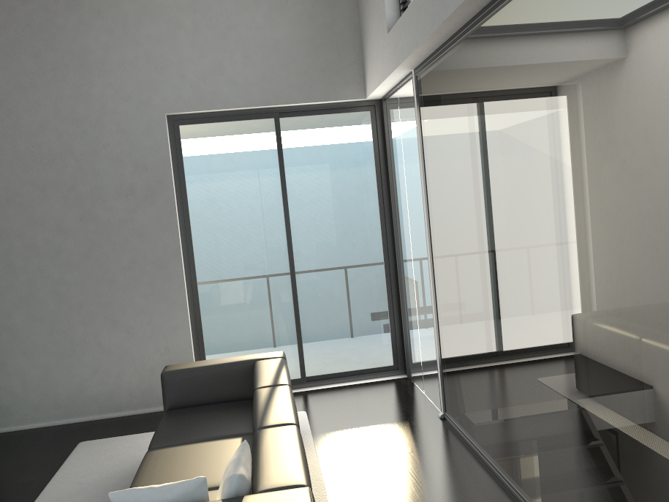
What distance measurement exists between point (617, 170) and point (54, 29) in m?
5.15

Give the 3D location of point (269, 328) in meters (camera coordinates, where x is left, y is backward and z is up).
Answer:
(0.62, -6.23, -0.74)

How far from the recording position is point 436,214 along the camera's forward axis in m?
4.68

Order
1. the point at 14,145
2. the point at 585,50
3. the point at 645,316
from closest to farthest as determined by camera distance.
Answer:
the point at 645,316
the point at 585,50
the point at 14,145

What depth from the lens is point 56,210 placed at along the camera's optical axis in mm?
5834

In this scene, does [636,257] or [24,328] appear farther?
[24,328]

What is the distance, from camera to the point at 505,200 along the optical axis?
3361mm

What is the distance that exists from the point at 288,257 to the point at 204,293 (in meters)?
0.85

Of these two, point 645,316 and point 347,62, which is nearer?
point 645,316

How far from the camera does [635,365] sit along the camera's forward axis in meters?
2.32

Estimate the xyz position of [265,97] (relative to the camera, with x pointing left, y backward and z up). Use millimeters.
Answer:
(639, -5987, 1411)

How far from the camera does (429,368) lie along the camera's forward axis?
5436 millimetres

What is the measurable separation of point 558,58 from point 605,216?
2.31 feet

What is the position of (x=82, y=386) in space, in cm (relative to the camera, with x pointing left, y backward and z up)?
(229, -596, -124)

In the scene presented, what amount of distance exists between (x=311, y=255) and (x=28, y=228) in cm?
254

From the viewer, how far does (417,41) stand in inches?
163

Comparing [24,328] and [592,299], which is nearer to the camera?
[592,299]

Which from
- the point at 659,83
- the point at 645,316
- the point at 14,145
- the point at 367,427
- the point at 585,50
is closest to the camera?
the point at 659,83

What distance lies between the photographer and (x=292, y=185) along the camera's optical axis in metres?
6.20

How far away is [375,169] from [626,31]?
13.7 feet

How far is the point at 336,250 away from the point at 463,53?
2.88 metres

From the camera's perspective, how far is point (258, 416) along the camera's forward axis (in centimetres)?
349

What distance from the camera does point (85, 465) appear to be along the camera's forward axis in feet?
15.9
